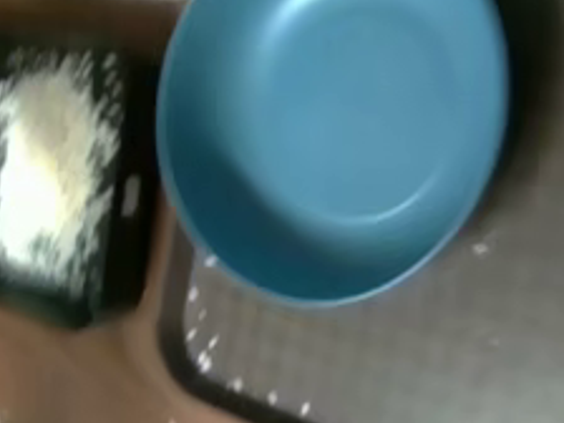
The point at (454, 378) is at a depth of 16.3 inches.
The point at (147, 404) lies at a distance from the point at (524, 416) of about 10.2 inches.
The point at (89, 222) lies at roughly 22.5 inches from the camera.
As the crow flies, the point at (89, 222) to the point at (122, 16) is 5.5 inches.
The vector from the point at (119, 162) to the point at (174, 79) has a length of 2.8 inches.
